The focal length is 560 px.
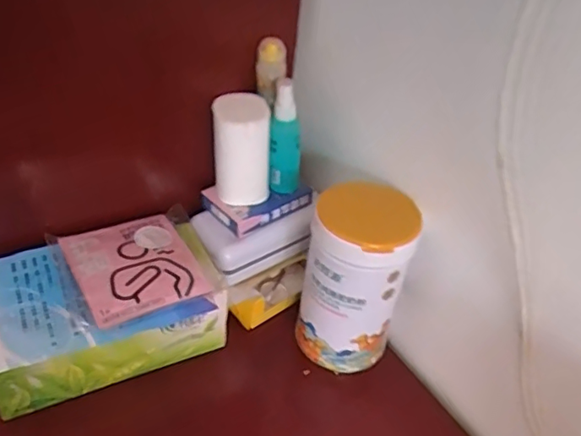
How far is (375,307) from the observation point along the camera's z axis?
569 millimetres

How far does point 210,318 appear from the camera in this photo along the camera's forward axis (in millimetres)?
591

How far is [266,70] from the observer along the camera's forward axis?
613 millimetres

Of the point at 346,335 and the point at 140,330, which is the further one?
the point at 346,335

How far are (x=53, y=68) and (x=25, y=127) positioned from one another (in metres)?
0.217

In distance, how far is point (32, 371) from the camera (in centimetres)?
51.4

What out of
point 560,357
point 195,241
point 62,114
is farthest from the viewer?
point 62,114

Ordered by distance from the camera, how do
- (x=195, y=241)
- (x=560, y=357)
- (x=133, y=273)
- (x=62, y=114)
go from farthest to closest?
1. (x=62, y=114)
2. (x=195, y=241)
3. (x=133, y=273)
4. (x=560, y=357)

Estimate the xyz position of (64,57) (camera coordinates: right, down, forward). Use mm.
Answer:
(-210, -150, 524)

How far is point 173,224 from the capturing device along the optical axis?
63.6 cm

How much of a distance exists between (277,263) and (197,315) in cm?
13.8

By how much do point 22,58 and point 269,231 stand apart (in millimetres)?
305

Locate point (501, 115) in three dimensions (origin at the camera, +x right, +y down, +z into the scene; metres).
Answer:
(0.156, -0.076, 0.418)

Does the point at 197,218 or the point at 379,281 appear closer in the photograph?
the point at 379,281

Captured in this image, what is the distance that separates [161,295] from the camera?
0.540 meters

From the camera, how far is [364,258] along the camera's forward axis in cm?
51.7

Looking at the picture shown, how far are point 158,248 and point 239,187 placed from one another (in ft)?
0.370

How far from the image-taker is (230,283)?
2.119ft

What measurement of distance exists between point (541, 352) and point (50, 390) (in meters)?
0.460

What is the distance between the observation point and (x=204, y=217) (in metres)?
0.647

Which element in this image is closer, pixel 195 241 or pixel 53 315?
pixel 53 315

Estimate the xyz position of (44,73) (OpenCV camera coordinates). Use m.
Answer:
(-0.250, -0.146, 0.572)
